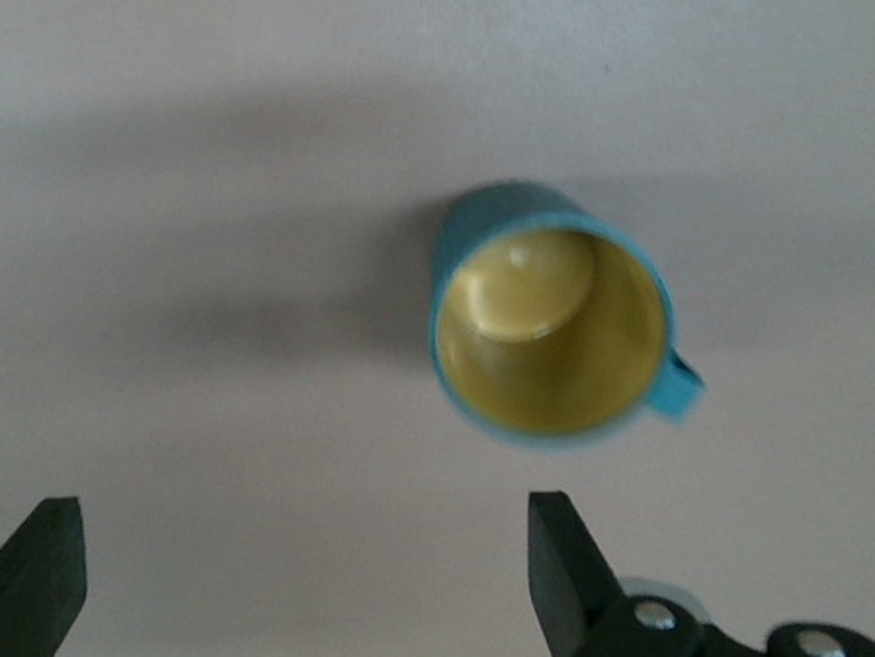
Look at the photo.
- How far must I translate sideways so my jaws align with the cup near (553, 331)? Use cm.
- Right 10.3 centimeters
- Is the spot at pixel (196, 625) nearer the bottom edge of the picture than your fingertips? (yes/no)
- Yes
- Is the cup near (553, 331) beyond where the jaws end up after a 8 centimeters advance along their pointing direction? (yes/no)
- Yes
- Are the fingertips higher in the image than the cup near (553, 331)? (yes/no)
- No
